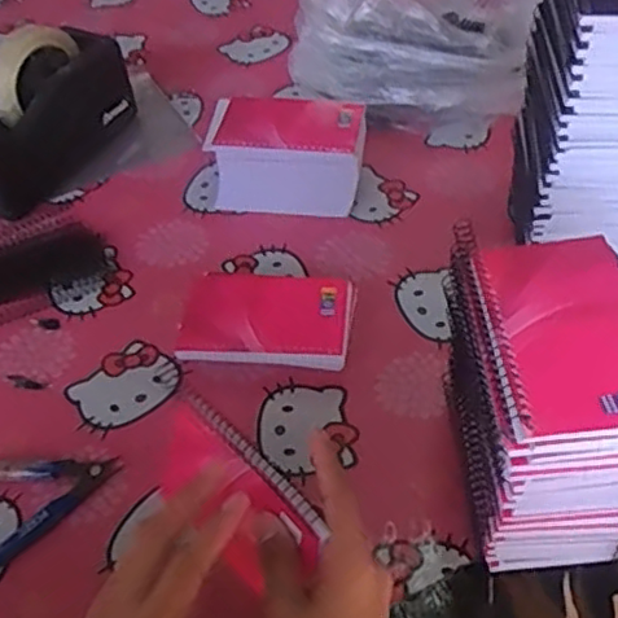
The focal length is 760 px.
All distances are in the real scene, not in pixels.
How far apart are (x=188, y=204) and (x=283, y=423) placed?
28.5cm

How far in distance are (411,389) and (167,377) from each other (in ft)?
0.641

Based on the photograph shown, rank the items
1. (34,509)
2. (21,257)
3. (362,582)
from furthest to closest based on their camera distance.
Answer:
(21,257), (34,509), (362,582)

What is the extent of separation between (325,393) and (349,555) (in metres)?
0.220

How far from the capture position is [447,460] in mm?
553

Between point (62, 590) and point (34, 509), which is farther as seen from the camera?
point (34, 509)

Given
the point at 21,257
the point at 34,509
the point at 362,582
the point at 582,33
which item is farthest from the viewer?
the point at 21,257

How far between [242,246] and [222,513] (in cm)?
35.9

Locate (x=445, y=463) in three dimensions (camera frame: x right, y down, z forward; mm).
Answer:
(100, 113, 552)

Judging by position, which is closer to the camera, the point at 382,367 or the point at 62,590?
the point at 62,590

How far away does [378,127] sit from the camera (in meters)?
0.816

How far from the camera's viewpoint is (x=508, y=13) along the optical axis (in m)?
0.813

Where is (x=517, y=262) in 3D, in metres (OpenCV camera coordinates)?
(0.121, -0.027, 0.439)

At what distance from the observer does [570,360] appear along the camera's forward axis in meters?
0.394

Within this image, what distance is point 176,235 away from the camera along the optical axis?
74.6 centimetres

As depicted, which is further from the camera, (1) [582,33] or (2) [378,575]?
(1) [582,33]

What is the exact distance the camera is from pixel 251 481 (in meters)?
0.436

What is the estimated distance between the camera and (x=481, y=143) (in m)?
0.813

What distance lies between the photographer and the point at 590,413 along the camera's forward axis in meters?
0.373

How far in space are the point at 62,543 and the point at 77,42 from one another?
522 mm

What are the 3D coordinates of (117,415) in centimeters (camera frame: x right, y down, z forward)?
(-15.0, 8.4, 60.1)

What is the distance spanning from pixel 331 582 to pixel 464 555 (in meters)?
0.158

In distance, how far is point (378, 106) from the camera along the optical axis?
2.568ft
